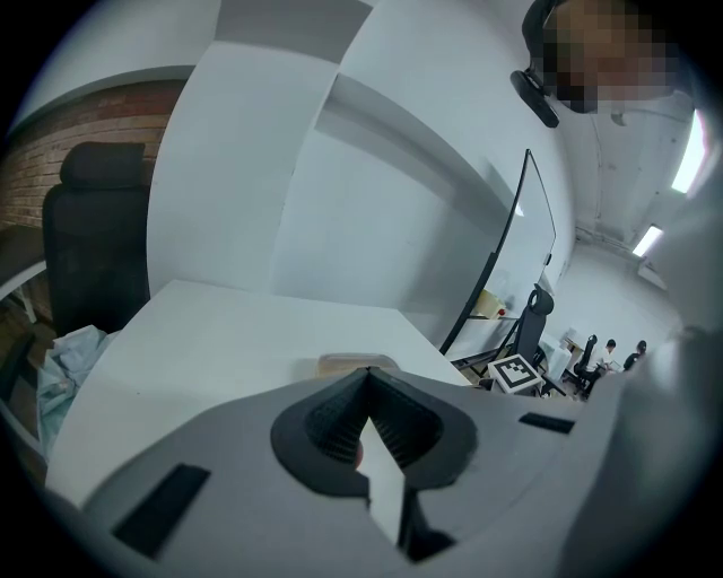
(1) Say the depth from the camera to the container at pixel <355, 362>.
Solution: Approximately 0.288 m.
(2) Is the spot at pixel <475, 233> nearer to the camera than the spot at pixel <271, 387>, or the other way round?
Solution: That's the spot at pixel <271, 387>.
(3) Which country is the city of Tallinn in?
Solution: Estonia
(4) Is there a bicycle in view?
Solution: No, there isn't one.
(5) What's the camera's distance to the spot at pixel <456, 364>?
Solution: About 1.675 m.
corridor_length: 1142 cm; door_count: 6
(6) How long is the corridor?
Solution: 1142 cm
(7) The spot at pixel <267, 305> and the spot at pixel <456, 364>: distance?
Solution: They're about 1.988 m apart.
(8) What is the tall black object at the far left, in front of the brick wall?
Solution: It is a black office chair with a headrest.
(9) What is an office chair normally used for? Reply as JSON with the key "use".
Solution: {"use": "sitting on while working at a desk"}
